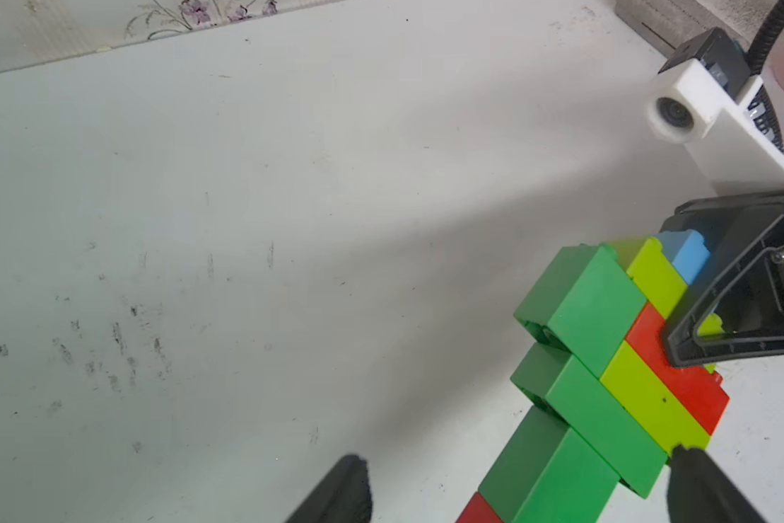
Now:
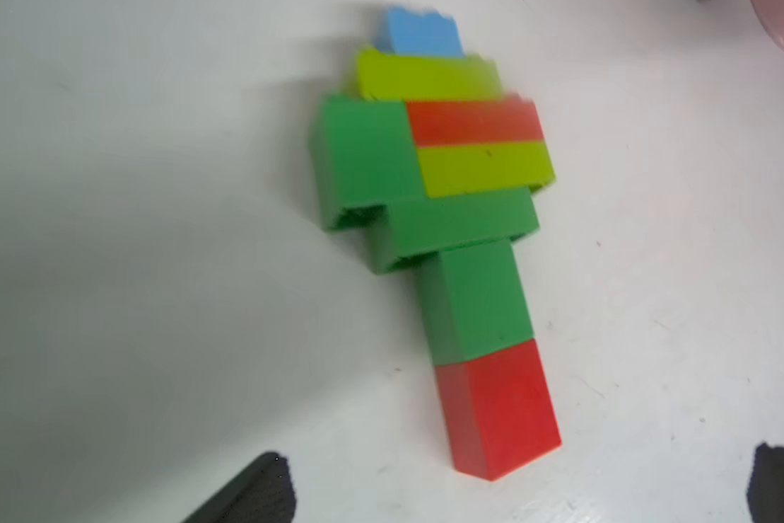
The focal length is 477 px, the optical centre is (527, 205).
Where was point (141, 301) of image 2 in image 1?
[387, 387]
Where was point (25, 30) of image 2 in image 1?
[324, 261]
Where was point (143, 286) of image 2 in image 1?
[387, 380]
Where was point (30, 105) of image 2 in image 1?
[330, 297]
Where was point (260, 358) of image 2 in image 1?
[446, 413]
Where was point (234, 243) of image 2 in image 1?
[425, 351]
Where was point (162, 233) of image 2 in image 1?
[392, 351]
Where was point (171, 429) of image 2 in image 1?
[409, 454]
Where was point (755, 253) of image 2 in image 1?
out of view
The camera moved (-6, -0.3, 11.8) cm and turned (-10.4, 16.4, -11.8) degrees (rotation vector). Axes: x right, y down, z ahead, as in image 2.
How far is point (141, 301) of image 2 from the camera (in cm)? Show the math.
Same point in image 1: (387, 387)
Lens distortion: small, but non-square pixels can throw off triangulation
Estimated depth ≈ 15.6 cm
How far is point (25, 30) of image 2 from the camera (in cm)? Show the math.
Same point in image 1: (324, 261)
Lens distortion: small, but non-square pixels can throw off triangulation
Estimated depth ≈ 16.1 cm
